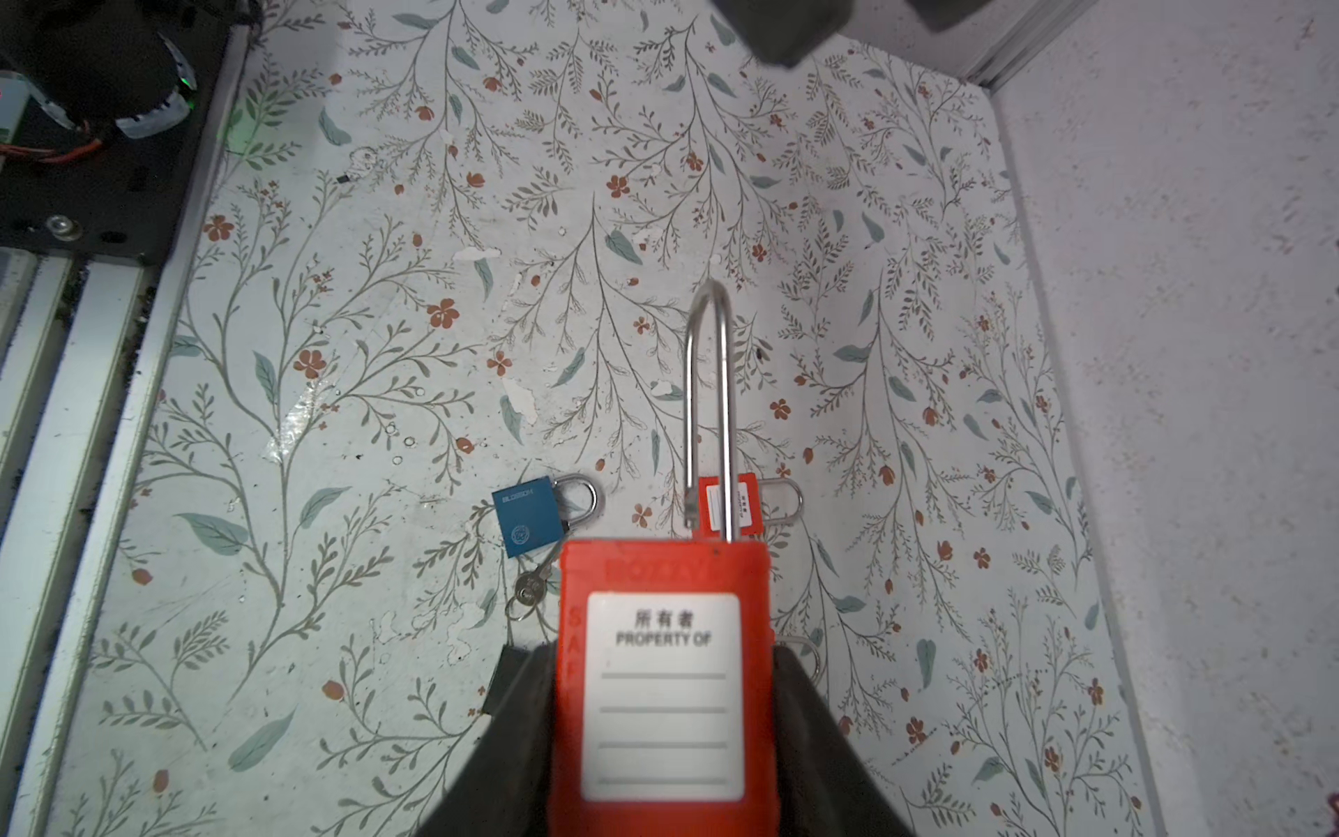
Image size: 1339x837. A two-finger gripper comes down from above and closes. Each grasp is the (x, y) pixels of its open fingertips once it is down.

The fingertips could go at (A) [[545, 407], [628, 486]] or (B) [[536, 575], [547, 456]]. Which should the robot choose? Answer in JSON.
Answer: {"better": "B", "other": "misses"}

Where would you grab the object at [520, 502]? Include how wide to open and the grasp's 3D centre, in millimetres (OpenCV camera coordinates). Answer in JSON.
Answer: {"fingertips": [[538, 462], [557, 564]], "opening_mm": 60, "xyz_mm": [-73, 63, 292]}

